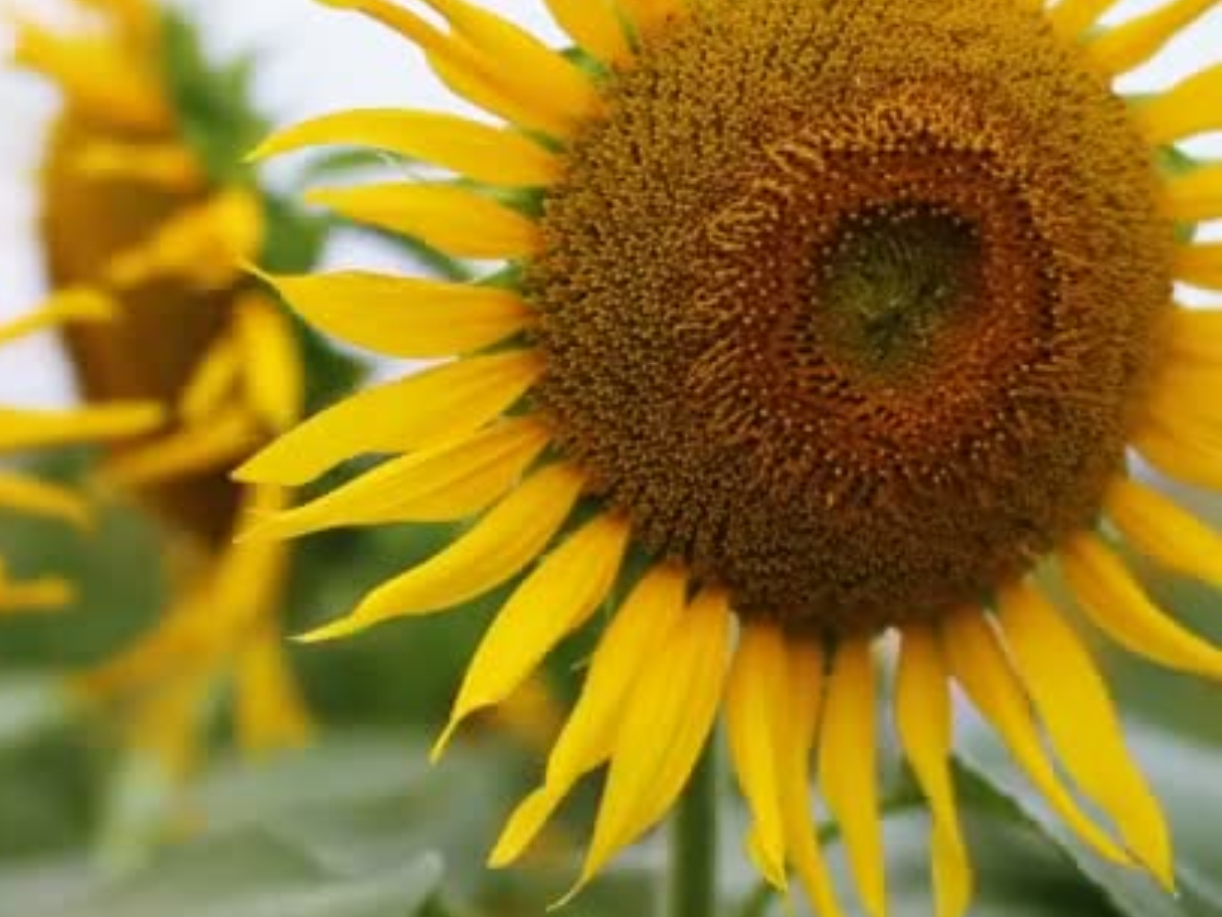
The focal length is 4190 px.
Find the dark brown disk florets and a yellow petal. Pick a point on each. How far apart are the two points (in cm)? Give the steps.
Dark brown disk florets: pixel (852, 294), depth ≈ 96.2 cm
Yellow petal: pixel (426, 143), depth ≈ 95.3 cm
Difference in the image plane ≈ 10.4 cm
Depth difference = 96.2 - 95.3 = 0.9 cm
Distance = sqrt(difference in the image plane^2 + depth difference^2) = sqrt(10.4^2 + 0.9^2) = 10.4 cm
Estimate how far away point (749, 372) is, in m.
0.947
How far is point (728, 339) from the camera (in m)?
0.946
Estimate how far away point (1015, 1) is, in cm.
96.1
